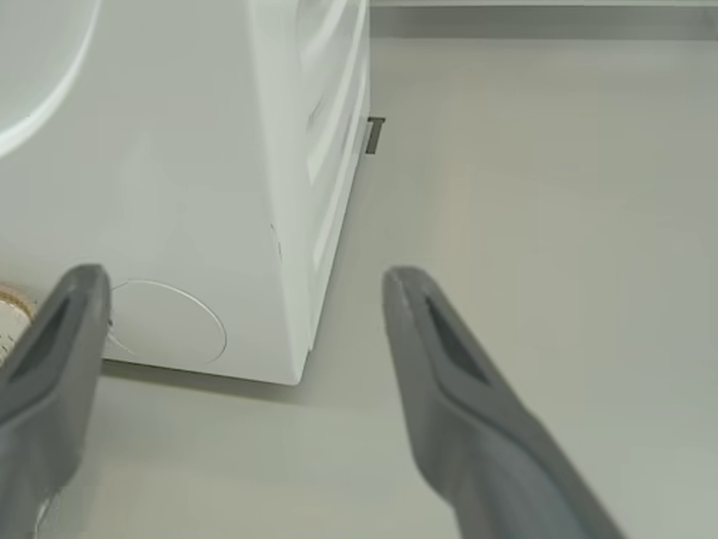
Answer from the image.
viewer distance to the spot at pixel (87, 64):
387 mm.
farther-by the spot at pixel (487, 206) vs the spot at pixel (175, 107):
397 mm.
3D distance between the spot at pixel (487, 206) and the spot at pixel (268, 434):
369 mm.
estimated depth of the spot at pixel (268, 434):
573 mm.
